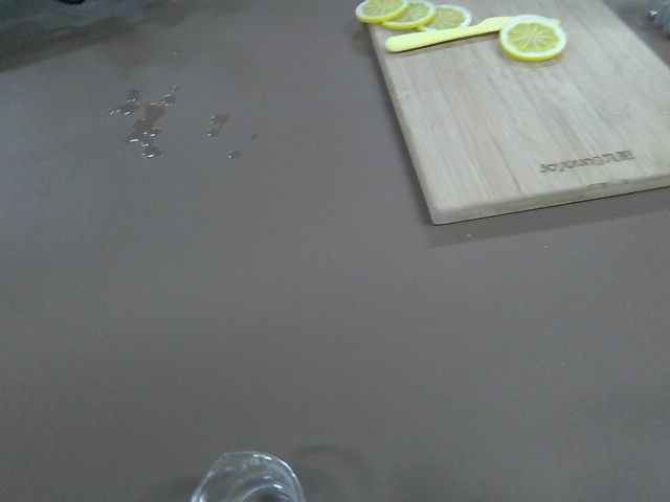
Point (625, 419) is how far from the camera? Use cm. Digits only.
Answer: 26.4
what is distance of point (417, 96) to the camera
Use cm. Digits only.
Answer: 43.2
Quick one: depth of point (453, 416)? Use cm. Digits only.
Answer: 27.4
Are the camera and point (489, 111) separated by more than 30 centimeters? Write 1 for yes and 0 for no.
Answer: 1
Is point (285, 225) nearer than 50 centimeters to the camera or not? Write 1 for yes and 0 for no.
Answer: 1
